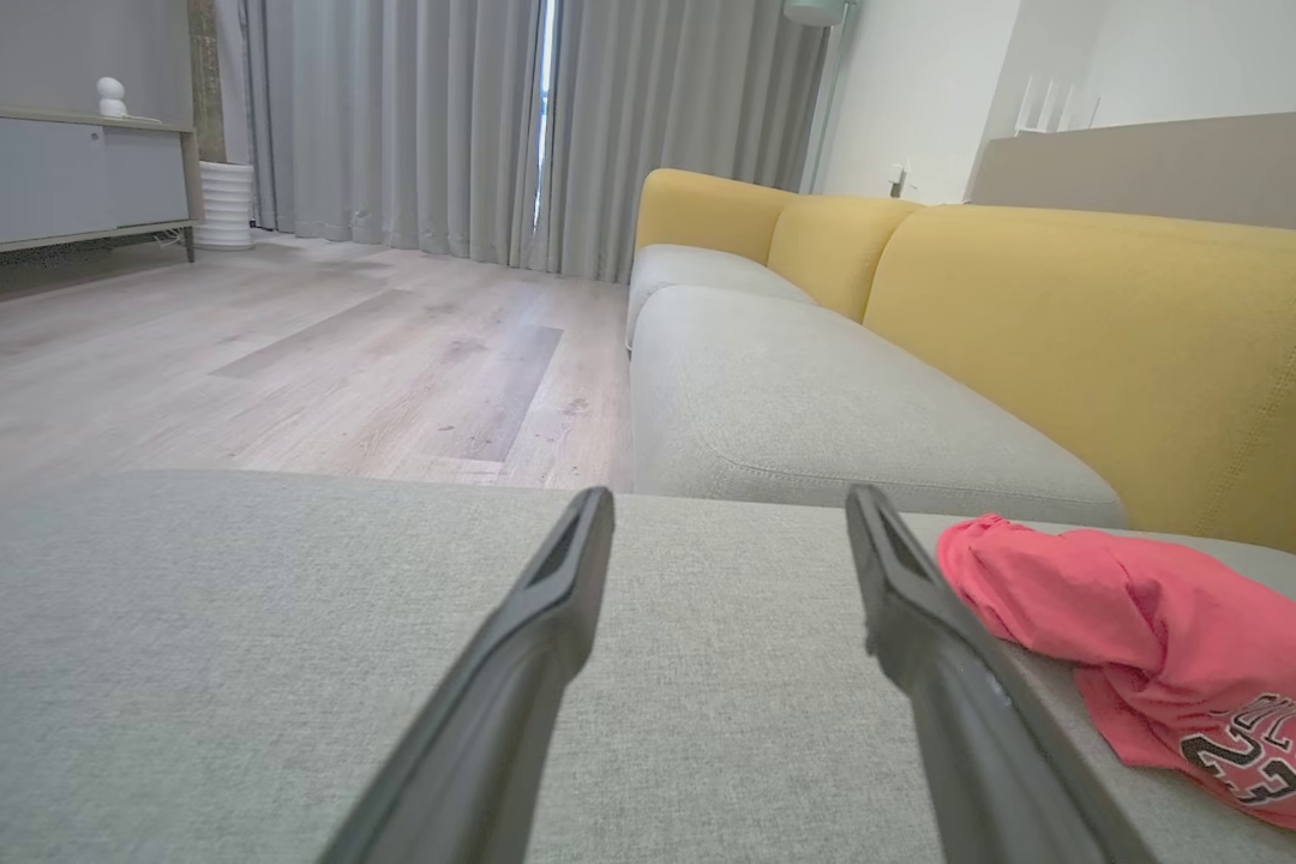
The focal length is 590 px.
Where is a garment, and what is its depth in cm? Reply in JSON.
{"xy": [1235, 697], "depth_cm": 21.6}
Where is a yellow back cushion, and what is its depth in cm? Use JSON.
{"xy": [1230, 358], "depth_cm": 65.7}
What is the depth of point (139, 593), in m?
0.242
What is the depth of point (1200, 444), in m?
0.683
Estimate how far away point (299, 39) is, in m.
2.733
